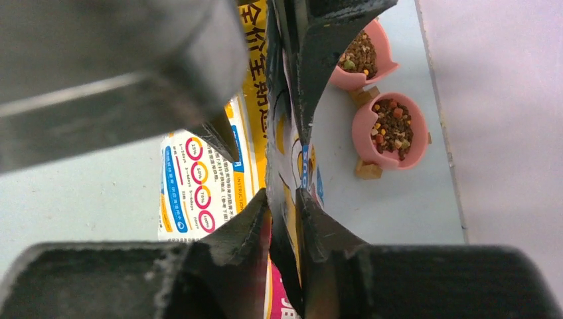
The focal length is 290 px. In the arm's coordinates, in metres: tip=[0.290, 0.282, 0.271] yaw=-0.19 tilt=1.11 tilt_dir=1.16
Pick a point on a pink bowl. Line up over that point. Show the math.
Pink bowl: pixel (386, 159)
Where the gripper would land: (206, 204)
Gap right in the picture ~ 0.245 m
Gap up in the picture ~ 0.066 m
Picture right, in the arm's axes = (cos(yaw), sin(yaw)) = (cos(-0.19), sin(-0.19)) = (0.982, -0.189)
Picture up, in the arm's axes = (-sin(yaw), cos(yaw)) = (0.189, 0.982)
Move = gap right * picture right + gap up * picture up = 0.245 * (0.982, -0.189) + 0.066 * (0.189, 0.982) = (0.253, 0.019) m
Goal = tip + move = (0.290, 0.282) + (0.253, 0.019) = (0.543, 0.301) m
Distance to move = sqrt(0.253**2 + 0.019**2) = 0.254 m
Lined up to begin with (within 0.02 m)? 0.254 >= 0.02, so no
